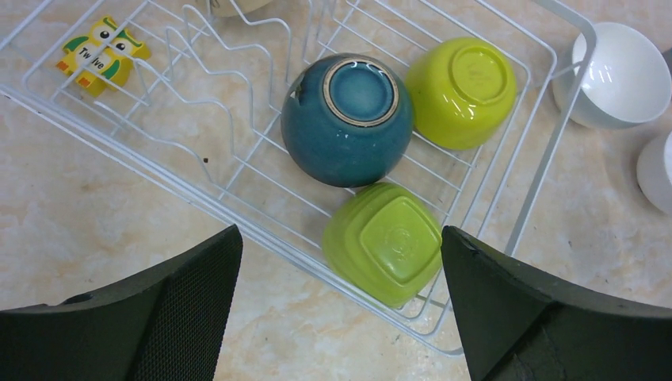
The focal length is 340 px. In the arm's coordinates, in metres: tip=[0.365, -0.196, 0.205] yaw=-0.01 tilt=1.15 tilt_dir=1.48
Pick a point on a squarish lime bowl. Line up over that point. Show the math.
Squarish lime bowl: at (383, 242)
Spot straight below the gripper: (307, 263)
Error right in the picture ≈ 0.053 m
Error up in the picture ≈ 0.012 m
Picture right, in the arm's axes = (cos(yaw), sin(yaw)) = (cos(-0.01), sin(-0.01)) = (1.000, -0.010)
Picture up, in the arm's axes = (-sin(yaw), cos(yaw)) = (0.010, 1.000)
Move = error right * picture right + error up * picture up = 0.053 * (1.000, -0.010) + 0.012 * (0.010, 1.000) = (0.053, 0.011) m
Target = tip + move = (0.365, -0.196) + (0.053, 0.011) = (0.418, -0.185) m
Length of the move = sqrt(0.053^2 + 0.011^2) = 0.054 m
Lined up already (within 0.02 m)? 0.054 >= 0.02, so no
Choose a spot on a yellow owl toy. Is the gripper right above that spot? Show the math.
Yellow owl toy: at (99, 54)
Spot straight below the gripper: (307, 263)
Error right in the picture ≈ -0.203 m
Error up in the picture ≈ 0.186 m
Picture right, in the arm's axes = (cos(yaw), sin(yaw)) = (cos(-0.01), sin(-0.01)) = (1.000, -0.010)
Picture up, in the arm's axes = (-sin(yaw), cos(yaw)) = (0.010, 1.000)
Move = error right * picture right + error up * picture up = -0.203 * (1.000, -0.010) + 0.186 * (0.010, 1.000) = (-0.201, 0.188) m
Target = tip + move = (0.365, -0.196) + (-0.201, 0.188) = (0.164, -0.008) m
Length of the move = sqrt((-0.201)^2 + 0.188^2) = 0.275 m
Lined up (within 0.02 m)? 0.275 >= 0.02, so no
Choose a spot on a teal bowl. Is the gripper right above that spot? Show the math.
Teal bowl: at (347, 119)
Spot straight below the gripper: (307, 263)
Error right in the picture ≈ 0.019 m
Error up in the picture ≈ 0.100 m
Picture right, in the arm's axes = (cos(yaw), sin(yaw)) = (cos(-0.01), sin(-0.01)) = (1.000, -0.010)
Picture up, in the arm's axes = (-sin(yaw), cos(yaw)) = (0.010, 1.000)
Move = error right * picture right + error up * picture up = 0.019 * (1.000, -0.010) + 0.100 * (0.010, 1.000) = (0.020, 0.100) m
Target = tip + move = (0.365, -0.196) + (0.020, 0.100) = (0.385, -0.096) m
Length of the move = sqrt(0.020^2 + 0.100^2) = 0.102 m
Lined up (within 0.02 m)? 0.102 >= 0.02, so no
